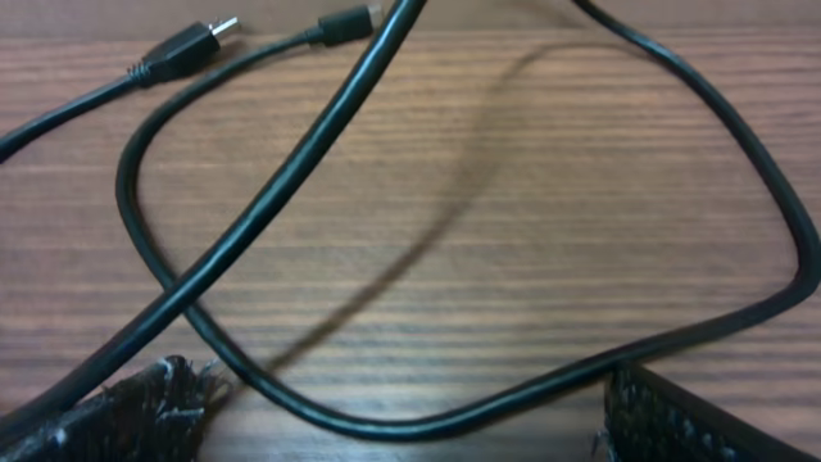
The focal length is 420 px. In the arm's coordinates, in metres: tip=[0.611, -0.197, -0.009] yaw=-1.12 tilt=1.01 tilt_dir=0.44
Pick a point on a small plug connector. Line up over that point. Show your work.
Small plug connector: pixel (181, 55)
Going straight down, the gripper lands at: (406, 387)
Error right in the picture ≈ -0.089 m
Error up in the picture ≈ 0.123 m
Picture right, in the arm's axes = (cos(yaw), sin(yaw)) = (cos(-1.12), sin(-1.12)) = (0.436, -0.900)
Picture up, in the arm's axes = (-sin(yaw), cos(yaw)) = (0.900, 0.436)
Move = error right * picture right + error up * picture up = -0.089 * (0.436, -0.900) + 0.123 * (0.900, 0.436) = (0.072, 0.134) m
New position = tip + move = (0.611, -0.197) + (0.072, 0.134) = (0.683, -0.063) m
Distance to move = sqrt(0.072^2 + 0.134^2) = 0.152 m
Already lined up (within 0.02 m)? 0.152 >= 0.02, so no
